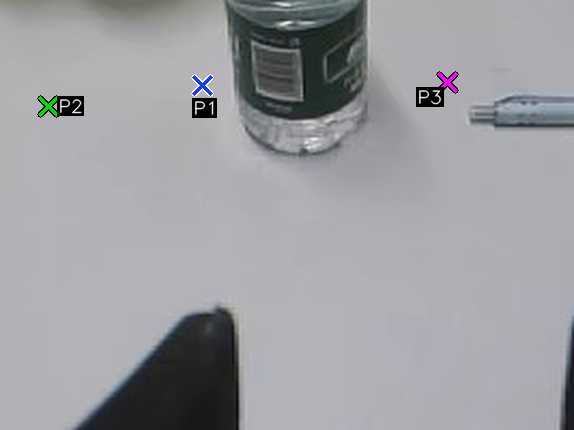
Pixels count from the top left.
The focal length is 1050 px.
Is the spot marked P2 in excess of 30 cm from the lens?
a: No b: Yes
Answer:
b
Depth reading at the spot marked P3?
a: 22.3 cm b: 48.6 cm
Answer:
b
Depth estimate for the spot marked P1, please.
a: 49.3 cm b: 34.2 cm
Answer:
a
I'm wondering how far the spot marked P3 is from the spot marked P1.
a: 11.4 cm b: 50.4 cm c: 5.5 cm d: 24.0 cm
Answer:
a
